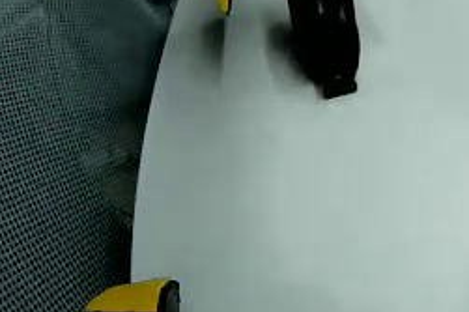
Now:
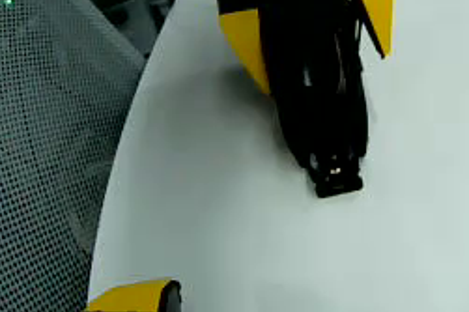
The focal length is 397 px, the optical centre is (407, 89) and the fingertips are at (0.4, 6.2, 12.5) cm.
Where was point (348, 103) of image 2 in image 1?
[347, 33]
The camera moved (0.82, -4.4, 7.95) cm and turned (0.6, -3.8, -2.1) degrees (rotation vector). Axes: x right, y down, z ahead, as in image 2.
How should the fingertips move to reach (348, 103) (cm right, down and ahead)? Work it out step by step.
Same point in image 1: (347, 33)
Lens distortion: small
Corrected for the turn = (347, 33) rotated by (-0.6, 3.8, 2.1) degrees = (376, 36)
Disparity in y = 36 - 103 = -67 px
Pixels from centre = 36 - 89 = -53 px
Depth = (focal length * move down - pixels from centre * move ahead) / disparity = (397 * (-4.4) - (-53) * 7.95) / (-67) = (-1746.8 - (-421.35)) / (-67) = -1325.45 / (-67) = 19.8 cm
Right of the camera = (x - centre x) * depth / focal length = (348 - 407) * 19.8 / 397 = -2.9 cm
Down from the camera = (y - centre y) * depth / focal length = (103 - 89) * 19.8 / 397 = 0.7 cm
From the fingertips = (right, down, depth) - fingertips = (-2.9, 0.7, 19.8) - (0.4, 6.2, 12.5) = (-3.3, -5.5, 7.3) cm
Between the fingers? no
